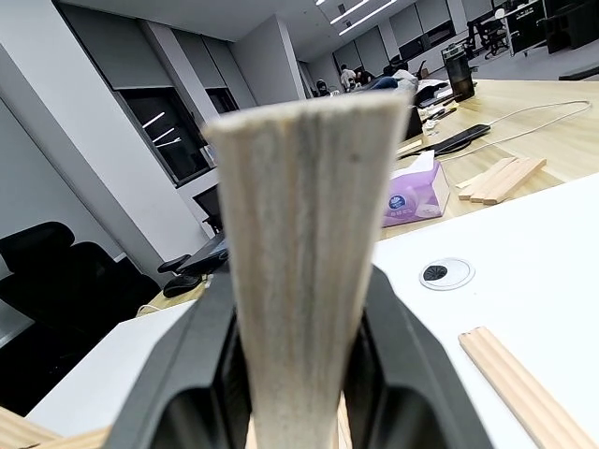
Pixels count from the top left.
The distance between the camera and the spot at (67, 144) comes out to 1418 millimeters.
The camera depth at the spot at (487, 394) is 204 millimeters.
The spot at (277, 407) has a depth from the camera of 72 millimeters.
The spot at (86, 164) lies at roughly 1468 millimeters from the camera.
